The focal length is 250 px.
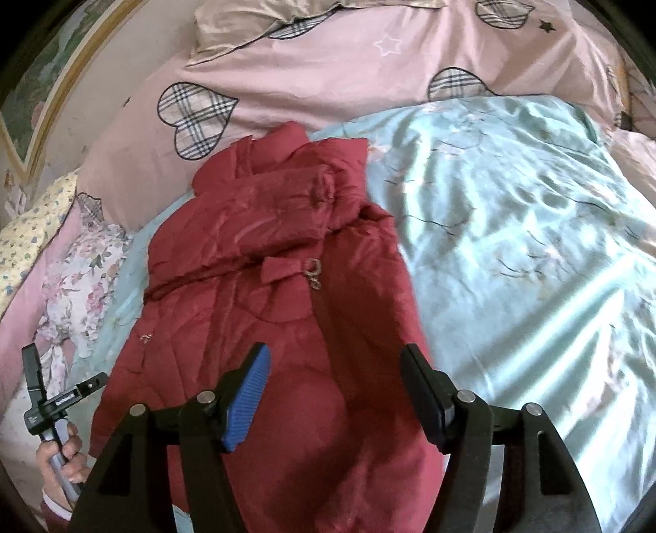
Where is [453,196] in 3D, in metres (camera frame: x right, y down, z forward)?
(0.153, -0.106, 0.283)

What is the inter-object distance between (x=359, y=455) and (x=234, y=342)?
183 mm

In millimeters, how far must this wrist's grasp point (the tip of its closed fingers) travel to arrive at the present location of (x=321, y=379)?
77

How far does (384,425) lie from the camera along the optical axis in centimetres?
13.0

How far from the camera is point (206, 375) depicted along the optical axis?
250mm

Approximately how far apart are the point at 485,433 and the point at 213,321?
0.315 metres

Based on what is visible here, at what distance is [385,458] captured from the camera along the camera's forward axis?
4.33 inches

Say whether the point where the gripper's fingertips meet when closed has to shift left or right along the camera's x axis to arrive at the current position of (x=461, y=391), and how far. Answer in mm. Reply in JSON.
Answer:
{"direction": "right", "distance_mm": 43}

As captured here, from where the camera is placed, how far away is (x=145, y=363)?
0.976ft

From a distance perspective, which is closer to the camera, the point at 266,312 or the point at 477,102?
the point at 266,312

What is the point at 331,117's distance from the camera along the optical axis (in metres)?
0.453

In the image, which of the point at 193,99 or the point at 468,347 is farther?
the point at 193,99

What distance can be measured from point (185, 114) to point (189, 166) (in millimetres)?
136

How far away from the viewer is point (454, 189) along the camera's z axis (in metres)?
0.287

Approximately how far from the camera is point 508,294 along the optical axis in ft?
0.623

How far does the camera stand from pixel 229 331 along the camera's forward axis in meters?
0.268

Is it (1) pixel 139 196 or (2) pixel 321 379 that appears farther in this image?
(1) pixel 139 196

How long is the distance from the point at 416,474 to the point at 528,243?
24.4cm

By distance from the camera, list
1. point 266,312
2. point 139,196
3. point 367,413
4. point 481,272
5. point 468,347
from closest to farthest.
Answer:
point 367,413 → point 468,347 → point 481,272 → point 266,312 → point 139,196

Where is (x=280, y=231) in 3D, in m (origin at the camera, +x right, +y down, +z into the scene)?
(-0.063, -0.059, 0.296)

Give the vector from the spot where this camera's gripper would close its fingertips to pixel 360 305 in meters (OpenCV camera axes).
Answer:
(0.022, -0.016, 0.079)

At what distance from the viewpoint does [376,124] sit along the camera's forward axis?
42.2 centimetres

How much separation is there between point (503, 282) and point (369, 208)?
17.1cm

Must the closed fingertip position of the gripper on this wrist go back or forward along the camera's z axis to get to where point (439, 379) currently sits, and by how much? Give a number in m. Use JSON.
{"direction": "back", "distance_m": 0.047}

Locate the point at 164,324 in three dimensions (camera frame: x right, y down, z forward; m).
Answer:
(-0.264, 0.069, 0.330)

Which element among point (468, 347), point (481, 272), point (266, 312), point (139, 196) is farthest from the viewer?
point (139, 196)

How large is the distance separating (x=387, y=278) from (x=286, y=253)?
146 mm
